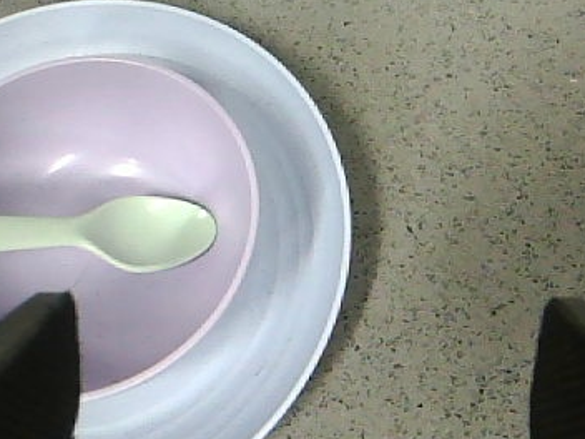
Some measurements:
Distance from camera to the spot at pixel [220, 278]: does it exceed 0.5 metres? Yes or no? no
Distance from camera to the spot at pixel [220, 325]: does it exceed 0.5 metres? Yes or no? no
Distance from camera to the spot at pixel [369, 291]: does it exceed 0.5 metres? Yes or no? no
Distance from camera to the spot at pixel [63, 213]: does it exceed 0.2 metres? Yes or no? yes
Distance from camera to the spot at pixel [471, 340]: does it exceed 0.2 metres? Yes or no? yes
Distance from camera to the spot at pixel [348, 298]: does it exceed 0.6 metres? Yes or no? no
